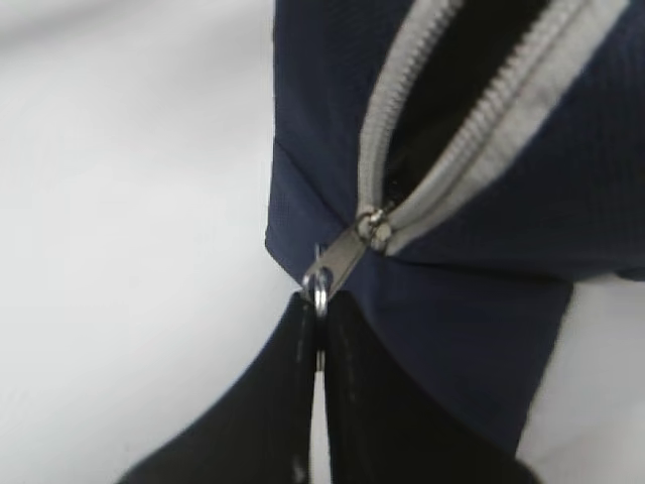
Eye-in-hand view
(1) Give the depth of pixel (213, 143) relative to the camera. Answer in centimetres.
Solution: 30.2 centimetres or so.
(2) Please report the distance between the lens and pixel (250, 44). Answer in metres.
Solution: Roughly 0.370 metres.
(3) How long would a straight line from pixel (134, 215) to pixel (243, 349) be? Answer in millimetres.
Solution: It comes to 104 millimetres.
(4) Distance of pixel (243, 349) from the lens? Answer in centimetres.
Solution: It's about 21.5 centimetres away.
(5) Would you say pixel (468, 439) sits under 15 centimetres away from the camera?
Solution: Yes
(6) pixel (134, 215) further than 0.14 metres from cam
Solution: Yes
